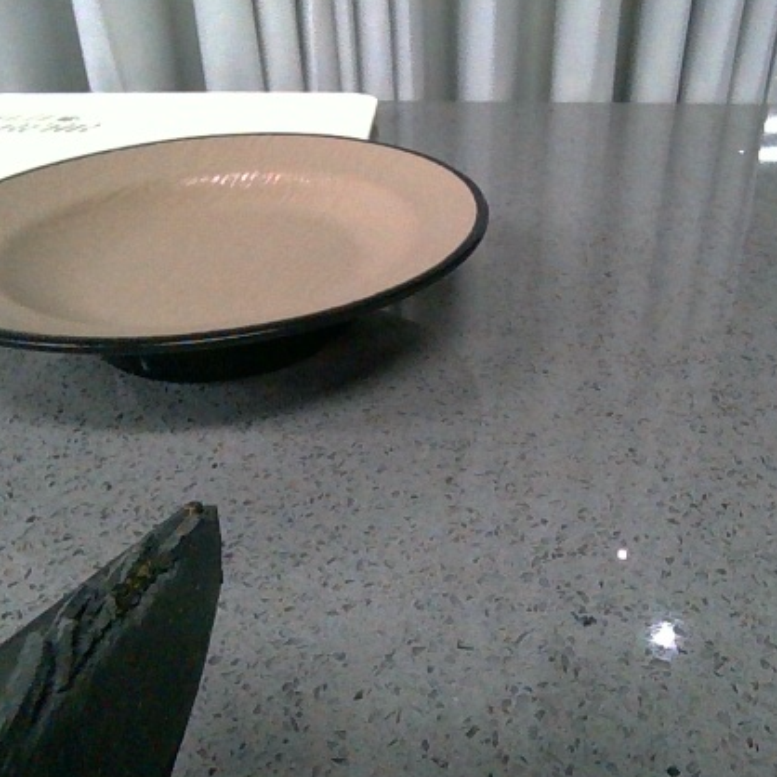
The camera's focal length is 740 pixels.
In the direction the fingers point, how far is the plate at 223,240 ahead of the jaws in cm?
26 centimetres
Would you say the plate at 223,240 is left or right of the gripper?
left
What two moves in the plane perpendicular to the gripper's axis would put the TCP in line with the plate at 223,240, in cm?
left 11 centimetres, down 6 centimetres
